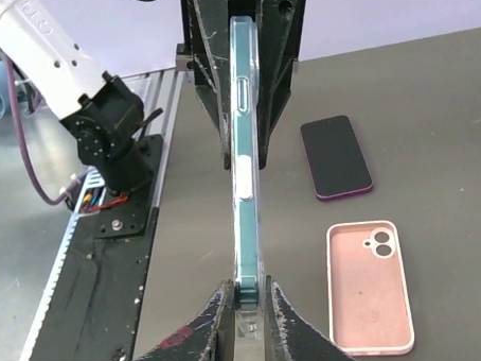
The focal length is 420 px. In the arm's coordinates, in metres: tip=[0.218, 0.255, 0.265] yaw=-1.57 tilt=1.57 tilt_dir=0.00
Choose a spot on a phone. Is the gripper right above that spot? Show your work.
Phone: pixel (371, 320)
Spot straight below the gripper: (251, 290)
Gap right in the picture: about 0.072 m
Gap up in the picture: about 0.113 m, ignoring height (the point only appears below the landing spot because of the viewpoint)
Picture right, in the arm's axes = (cos(yaw), sin(yaw)) = (cos(-1.57), sin(-1.57)) = (0.001, -1.000)
Picture up, in the arm's axes = (-sin(yaw), cos(yaw)) = (1.000, 0.001)
Move = gap right * picture right + gap up * picture up = 0.072 * (0.001, -1.000) + 0.113 * (1.000, 0.001) = (0.113, -0.072) m
Target = tip + move = (0.218, 0.255) + (0.113, -0.072) = (0.331, 0.183) m
Length of the move = sqrt(0.113^2 + (-0.072)^2) = 0.134 m
Lined up (within 0.02 m)? 0.134 >= 0.02, so no
